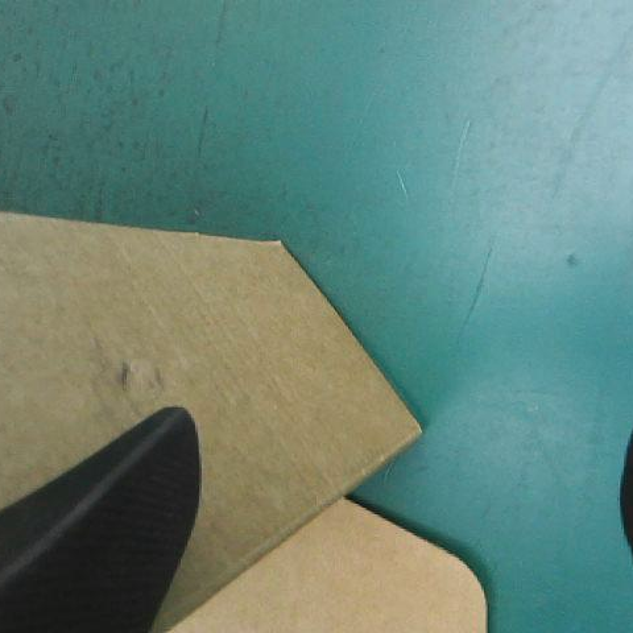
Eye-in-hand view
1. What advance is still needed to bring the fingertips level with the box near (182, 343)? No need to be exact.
0.06 metres or so.
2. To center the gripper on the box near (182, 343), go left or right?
Left!
